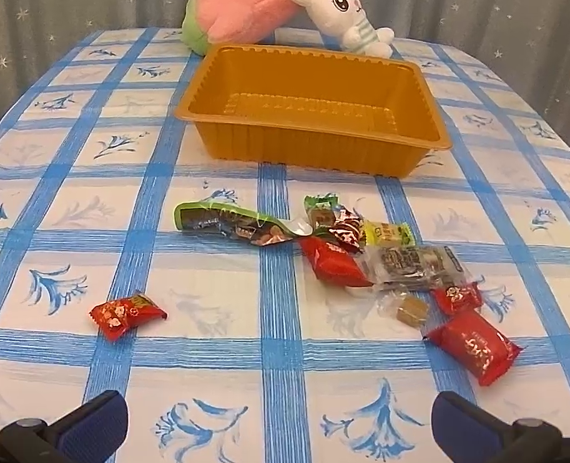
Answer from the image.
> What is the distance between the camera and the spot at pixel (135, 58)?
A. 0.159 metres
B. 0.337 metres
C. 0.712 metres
C. 0.712 metres
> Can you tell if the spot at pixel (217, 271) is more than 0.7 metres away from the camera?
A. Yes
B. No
B. No
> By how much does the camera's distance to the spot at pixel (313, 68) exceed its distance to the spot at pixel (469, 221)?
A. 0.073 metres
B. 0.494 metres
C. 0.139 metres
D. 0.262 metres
C. 0.139 metres
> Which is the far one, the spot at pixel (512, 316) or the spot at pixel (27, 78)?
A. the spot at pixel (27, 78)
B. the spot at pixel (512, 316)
A. the spot at pixel (27, 78)
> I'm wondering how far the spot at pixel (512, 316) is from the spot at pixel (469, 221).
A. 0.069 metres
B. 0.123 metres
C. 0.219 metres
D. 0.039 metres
B. 0.123 metres
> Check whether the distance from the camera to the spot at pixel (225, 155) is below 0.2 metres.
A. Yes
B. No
B. No
